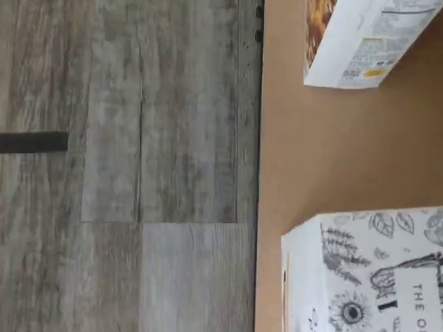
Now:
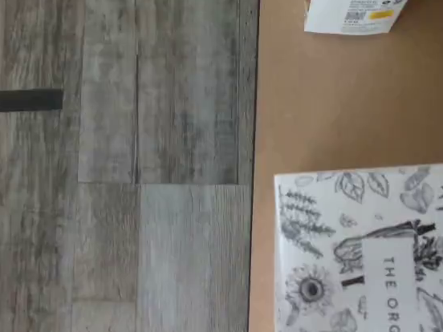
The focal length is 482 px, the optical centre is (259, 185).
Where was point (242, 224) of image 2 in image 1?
[241, 261]
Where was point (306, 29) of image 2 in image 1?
[305, 83]
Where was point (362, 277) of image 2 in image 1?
[395, 302]
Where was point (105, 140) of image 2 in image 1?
[109, 181]
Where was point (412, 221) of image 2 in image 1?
[435, 254]
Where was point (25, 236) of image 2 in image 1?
[26, 274]
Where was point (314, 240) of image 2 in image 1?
[353, 270]
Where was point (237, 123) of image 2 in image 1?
[236, 165]
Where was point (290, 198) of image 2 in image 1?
[330, 234]
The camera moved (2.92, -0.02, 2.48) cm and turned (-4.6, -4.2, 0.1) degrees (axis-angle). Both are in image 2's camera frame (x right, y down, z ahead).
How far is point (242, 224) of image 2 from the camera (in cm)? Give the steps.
Match in image 1: (241, 261)
Lens distortion: small
Corrected for the turn = (241, 261) rotated by (4.6, 4.2, -0.1) degrees = (276, 222)
Disparity in x = 276 - 242 = 34 px
Pixels from centre = 276 - 259 = 17 px
Depth = (focal length · move right - pixels from centre · move ahead) / disparity = (482 · 2.92 - 17 · 2.48) / 34 = (1407.44 - 42.16) / 34 = 1365.28 / 34 = 40.2 cm
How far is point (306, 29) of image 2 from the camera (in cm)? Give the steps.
Match in image 1: (305, 83)
Lens distortion: small
Corrected for the turn = (305, 83) rotated by (4.6, 4.2, -0.1) degrees = (342, 40)
Disparity in x = 342 - 306 = 36 px
Pixels from centre = 342 - 259 = 83 px
Depth = (focal length · move right - pixels from centre · move ahead) / disparity = (482 · 2.92 - 83 · 2.48) / 36 = (1407.44 - 205.84) / 36 = 1201.6 / 36 = 33.4 cm
